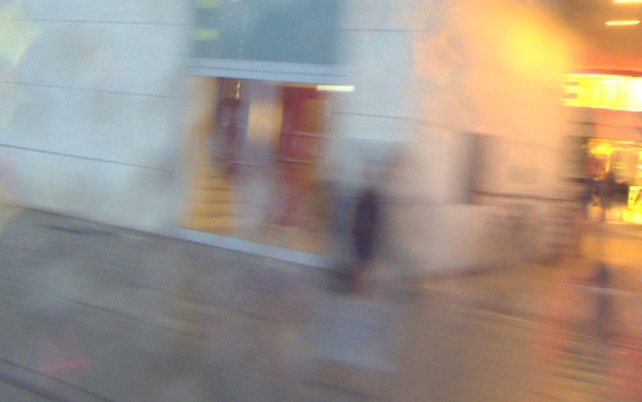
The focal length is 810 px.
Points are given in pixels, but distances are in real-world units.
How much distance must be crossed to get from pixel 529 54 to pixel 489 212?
2.38 metres

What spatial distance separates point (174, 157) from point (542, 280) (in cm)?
517

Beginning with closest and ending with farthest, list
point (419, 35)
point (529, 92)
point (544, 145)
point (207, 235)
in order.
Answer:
point (419, 35)
point (207, 235)
point (529, 92)
point (544, 145)

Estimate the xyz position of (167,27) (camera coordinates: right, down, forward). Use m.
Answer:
(-1.97, -2.17, 10.67)

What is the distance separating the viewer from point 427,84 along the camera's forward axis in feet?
29.7

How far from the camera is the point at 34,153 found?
1212cm

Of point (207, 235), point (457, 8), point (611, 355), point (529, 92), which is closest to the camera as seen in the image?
point (611, 355)

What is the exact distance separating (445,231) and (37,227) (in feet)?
19.9

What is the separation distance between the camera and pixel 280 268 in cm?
937

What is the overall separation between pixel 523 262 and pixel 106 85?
20.8ft

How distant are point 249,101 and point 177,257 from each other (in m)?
2.17

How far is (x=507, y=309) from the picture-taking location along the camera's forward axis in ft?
27.9

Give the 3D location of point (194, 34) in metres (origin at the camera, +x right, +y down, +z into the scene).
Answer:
(-1.61, -2.07, 10.58)

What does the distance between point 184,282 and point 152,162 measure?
120 inches

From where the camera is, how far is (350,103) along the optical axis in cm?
907

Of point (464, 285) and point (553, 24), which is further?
point (553, 24)

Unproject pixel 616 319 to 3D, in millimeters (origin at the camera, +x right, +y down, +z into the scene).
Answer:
(2765, 1067, 7382)

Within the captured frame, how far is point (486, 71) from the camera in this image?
10336 mm

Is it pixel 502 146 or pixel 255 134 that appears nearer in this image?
pixel 255 134

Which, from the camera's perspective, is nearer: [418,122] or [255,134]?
[418,122]

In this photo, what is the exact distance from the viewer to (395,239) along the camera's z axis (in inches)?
211

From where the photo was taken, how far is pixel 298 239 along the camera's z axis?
9.50m

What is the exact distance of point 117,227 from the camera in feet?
36.5
